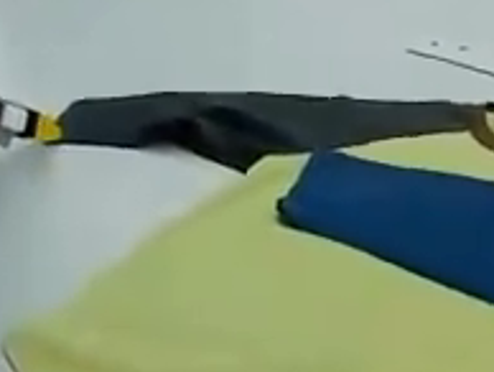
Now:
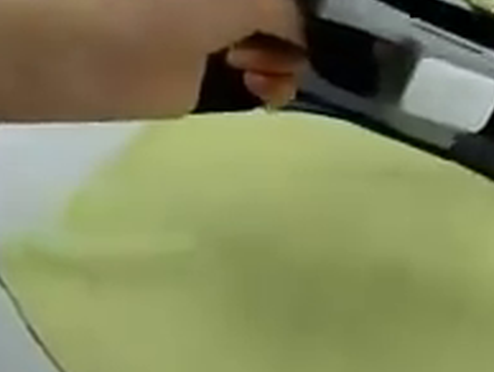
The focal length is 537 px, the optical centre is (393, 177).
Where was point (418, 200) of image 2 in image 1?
[427, 344]
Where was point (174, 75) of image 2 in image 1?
moved
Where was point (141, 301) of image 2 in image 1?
out of view
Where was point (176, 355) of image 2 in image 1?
out of view
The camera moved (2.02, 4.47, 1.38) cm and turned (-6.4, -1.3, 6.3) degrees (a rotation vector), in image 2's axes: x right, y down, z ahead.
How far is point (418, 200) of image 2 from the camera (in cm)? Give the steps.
Same point in image 1: (427, 344)
Lens distortion: too large to triangulate
Depth ≈ 27.8 cm
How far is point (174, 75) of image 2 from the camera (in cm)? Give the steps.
Same point in image 1: it moved, so can't triangulate
Depth ≈ 17.7 cm
